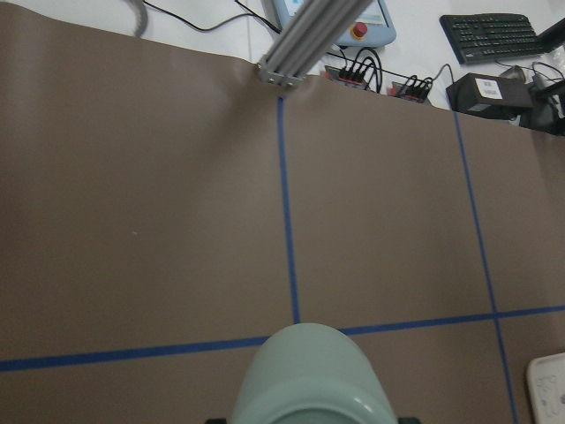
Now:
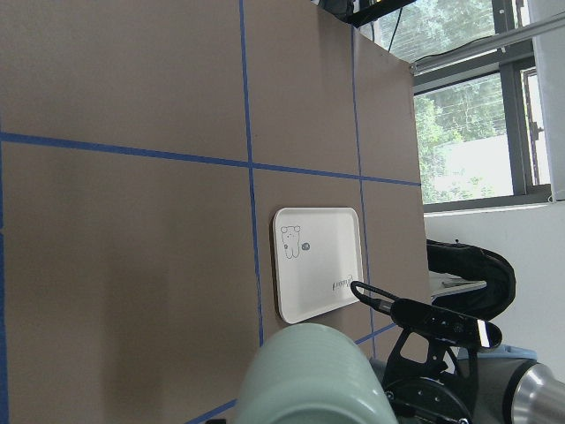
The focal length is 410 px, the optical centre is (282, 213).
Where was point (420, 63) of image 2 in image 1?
out of view
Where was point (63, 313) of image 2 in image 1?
out of view
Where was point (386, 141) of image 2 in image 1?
out of view
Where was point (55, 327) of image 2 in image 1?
out of view
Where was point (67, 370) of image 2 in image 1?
out of view
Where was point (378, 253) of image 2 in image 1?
out of view
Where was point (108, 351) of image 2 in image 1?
out of view
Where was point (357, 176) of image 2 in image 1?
out of view
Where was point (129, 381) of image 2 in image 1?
out of view
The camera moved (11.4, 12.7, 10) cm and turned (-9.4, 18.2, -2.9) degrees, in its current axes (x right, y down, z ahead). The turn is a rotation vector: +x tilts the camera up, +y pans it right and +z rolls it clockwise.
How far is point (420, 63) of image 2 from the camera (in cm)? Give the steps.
Same point in image 1: out of view, so can't triangulate
Depth by eye: about 137.6 cm
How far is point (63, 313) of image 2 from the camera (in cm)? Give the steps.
Same point in image 1: out of view, so can't triangulate
Depth by eye: about 48.6 cm
